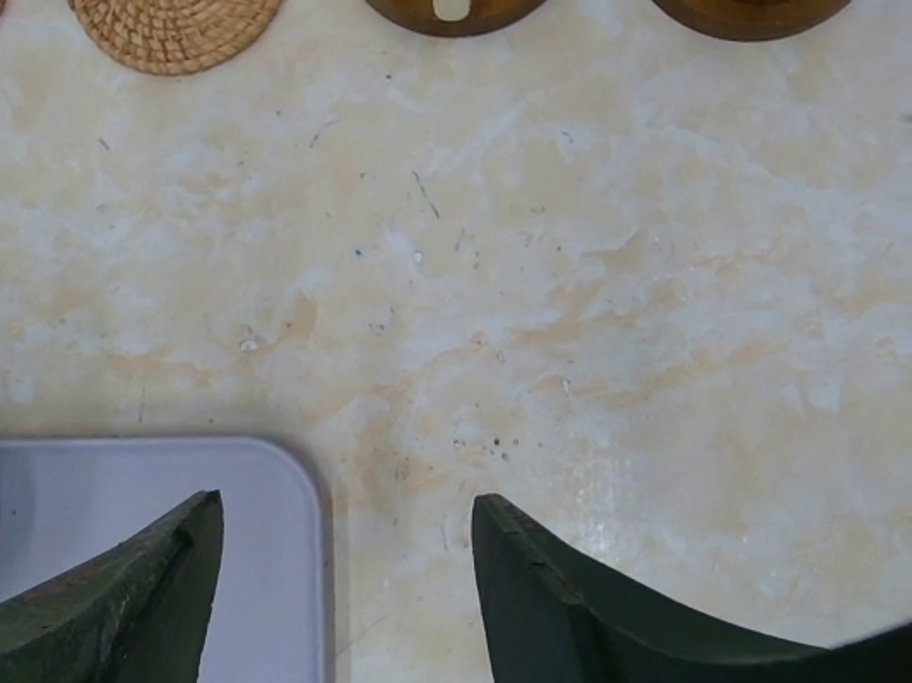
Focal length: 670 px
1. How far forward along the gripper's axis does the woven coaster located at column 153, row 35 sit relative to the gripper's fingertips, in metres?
Approx. 0.252 meters
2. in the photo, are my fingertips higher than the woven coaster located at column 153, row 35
No
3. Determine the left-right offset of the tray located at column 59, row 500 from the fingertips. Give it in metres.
0.133 meters to the left
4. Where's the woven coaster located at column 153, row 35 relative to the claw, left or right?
Left
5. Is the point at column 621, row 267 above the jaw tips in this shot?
Yes
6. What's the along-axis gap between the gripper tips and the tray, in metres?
Approx. 0.084 meters
